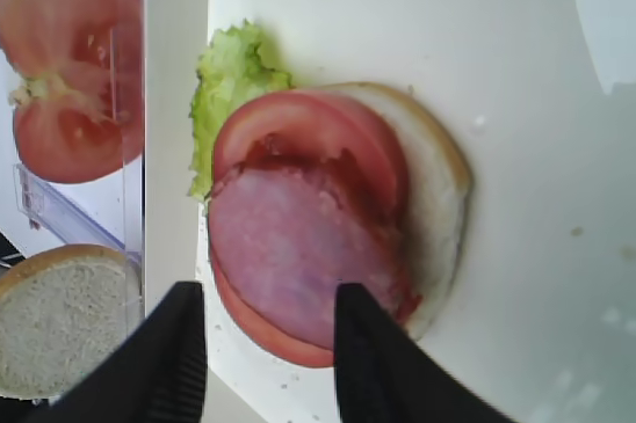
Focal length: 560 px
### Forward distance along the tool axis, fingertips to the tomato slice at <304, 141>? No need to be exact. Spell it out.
Fifty-three millimetres.

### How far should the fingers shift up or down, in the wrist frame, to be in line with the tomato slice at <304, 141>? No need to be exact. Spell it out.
Up twenty-three millimetres.

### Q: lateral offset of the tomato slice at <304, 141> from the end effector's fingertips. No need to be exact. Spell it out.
Right ten millimetres.

